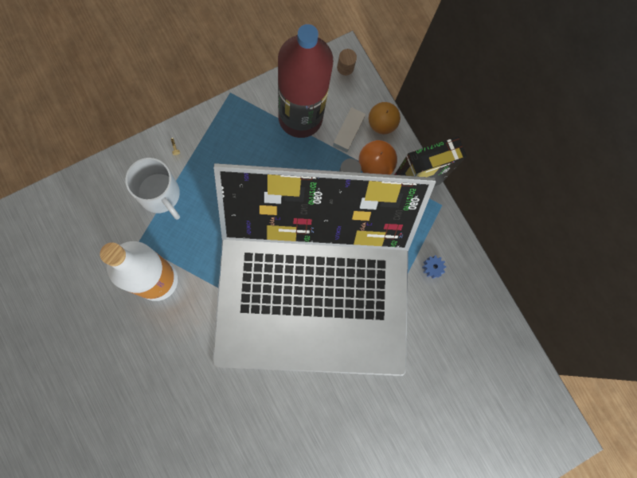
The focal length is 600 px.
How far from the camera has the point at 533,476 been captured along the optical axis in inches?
42.22

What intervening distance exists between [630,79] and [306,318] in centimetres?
66.1

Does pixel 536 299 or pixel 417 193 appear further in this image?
pixel 536 299

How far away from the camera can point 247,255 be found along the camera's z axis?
1.100 m

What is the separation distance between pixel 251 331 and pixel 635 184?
724 millimetres

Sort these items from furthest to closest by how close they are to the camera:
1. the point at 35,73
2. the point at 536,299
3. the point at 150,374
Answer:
the point at 35,73 → the point at 536,299 → the point at 150,374

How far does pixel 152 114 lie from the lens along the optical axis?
192.8cm

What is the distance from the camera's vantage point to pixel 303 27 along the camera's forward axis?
0.867 m

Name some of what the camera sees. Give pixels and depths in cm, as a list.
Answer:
- cylinder (346,61): 115.2 cm
- bottle (139,270): 87.7 cm
- box (434,160): 99.1 cm
- block (349,130): 115.2 cm

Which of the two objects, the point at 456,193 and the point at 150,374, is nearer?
the point at 150,374

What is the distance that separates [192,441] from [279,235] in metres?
0.393

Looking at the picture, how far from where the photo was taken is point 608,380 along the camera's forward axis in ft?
6.108

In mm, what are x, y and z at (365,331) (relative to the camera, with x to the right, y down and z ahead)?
(85, 168, 1089)

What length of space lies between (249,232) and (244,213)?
0.192 ft

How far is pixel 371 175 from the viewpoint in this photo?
36.92 inches

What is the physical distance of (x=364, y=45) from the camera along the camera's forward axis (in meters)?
2.021

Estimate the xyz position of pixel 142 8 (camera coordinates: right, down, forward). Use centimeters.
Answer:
(-58.6, -77.0, 199.4)

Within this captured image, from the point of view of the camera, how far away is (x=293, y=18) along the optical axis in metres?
2.022
